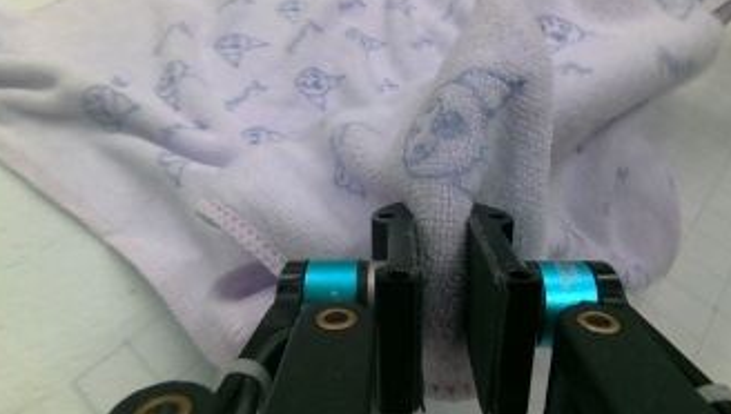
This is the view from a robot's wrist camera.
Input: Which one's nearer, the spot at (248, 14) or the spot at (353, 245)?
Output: the spot at (353, 245)
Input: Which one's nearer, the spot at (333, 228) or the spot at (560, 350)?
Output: the spot at (560, 350)
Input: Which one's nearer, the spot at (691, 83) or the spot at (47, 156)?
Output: the spot at (47, 156)
